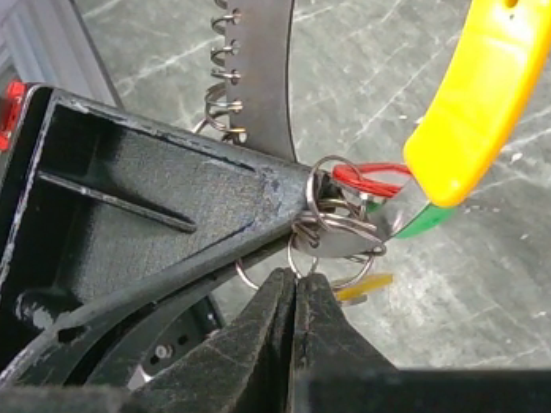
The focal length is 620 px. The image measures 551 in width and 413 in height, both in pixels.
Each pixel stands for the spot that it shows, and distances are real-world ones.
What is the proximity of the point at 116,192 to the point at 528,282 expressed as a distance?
27.6cm

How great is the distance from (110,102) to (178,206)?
1.379 feet

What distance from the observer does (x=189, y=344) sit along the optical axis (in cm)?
49.2

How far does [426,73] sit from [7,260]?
305 mm

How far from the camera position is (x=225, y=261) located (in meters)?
0.161

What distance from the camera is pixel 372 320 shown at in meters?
0.419

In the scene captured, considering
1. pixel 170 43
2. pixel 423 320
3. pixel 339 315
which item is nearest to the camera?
pixel 339 315

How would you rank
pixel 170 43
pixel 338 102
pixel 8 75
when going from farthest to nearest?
pixel 8 75
pixel 170 43
pixel 338 102

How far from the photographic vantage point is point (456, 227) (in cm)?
39.0

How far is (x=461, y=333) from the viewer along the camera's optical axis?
38.5 centimetres

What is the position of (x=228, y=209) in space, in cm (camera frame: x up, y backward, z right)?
(-0.1, -16.1, -1.2)

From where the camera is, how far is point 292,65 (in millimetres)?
463

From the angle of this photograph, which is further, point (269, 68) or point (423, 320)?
point (423, 320)

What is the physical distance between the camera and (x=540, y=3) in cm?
10.4

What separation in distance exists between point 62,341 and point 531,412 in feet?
0.527

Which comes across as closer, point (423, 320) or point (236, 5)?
point (236, 5)

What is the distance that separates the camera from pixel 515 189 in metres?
0.371

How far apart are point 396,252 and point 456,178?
299 millimetres

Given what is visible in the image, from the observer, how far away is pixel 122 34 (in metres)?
0.562

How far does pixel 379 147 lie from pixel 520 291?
0.132m

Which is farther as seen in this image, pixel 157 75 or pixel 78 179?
pixel 157 75

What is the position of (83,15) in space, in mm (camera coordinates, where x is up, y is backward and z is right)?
(178, -593, -178)

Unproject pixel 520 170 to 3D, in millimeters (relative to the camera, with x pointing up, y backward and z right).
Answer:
(22, -370, 149)
